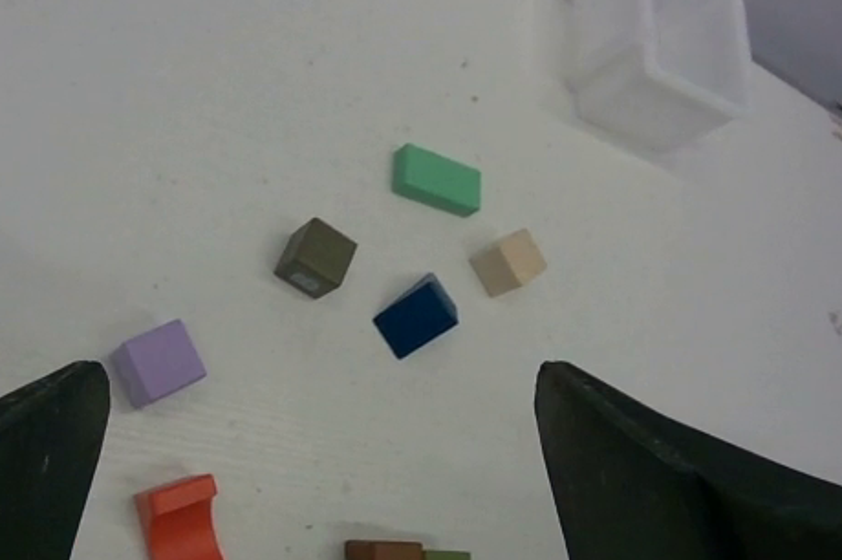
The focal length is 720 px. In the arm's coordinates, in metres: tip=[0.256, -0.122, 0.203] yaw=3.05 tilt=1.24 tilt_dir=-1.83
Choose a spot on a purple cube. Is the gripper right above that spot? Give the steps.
Purple cube: at (158, 361)
Spot straight below the gripper: (121, 493)
Error right in the picture ~ 0.005 m
Error up in the picture ~ 0.056 m
Picture right, in the arm's axes = (cos(yaw), sin(yaw)) = (cos(3.05), sin(3.05)) = (-0.996, 0.091)
Picture up, in the arm's axes = (-sin(yaw), cos(yaw)) = (-0.091, -0.996)
Move = error right * picture right + error up * picture up = 0.005 * (-0.996, 0.091) + 0.056 * (-0.091, -0.996) = (-0.010, -0.055) m
Target = tip + move = (0.256, -0.122) + (-0.010, -0.055) = (0.246, -0.177) m
Length of the move = sqrt((-0.010)**2 + (-0.055)**2) = 0.056 m
Lined up (within 0.02 m)? 0.056 >= 0.02, so no
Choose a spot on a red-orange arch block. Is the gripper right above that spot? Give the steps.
Red-orange arch block: at (191, 551)
Spot straight below the gripper: (121, 493)
Error right in the picture ~ 0.032 m
Error up in the picture ~ -0.024 m
Picture right, in the arm's axes = (cos(yaw), sin(yaw)) = (cos(3.05), sin(3.05)) = (-0.996, 0.091)
Picture up, in the arm's axes = (-sin(yaw), cos(yaw)) = (-0.091, -0.996)
Move = error right * picture right + error up * picture up = 0.032 * (-0.996, 0.091) + (-0.024) * (-0.091, -0.996) = (-0.030, 0.027) m
Target = tip + move = (0.256, -0.122) + (-0.030, 0.027) = (0.226, -0.095) m
Length of the move = sqrt((-0.030)**2 + 0.027**2) = 0.040 m
Lined up (within 0.02 m)? 0.040 >= 0.02, so no
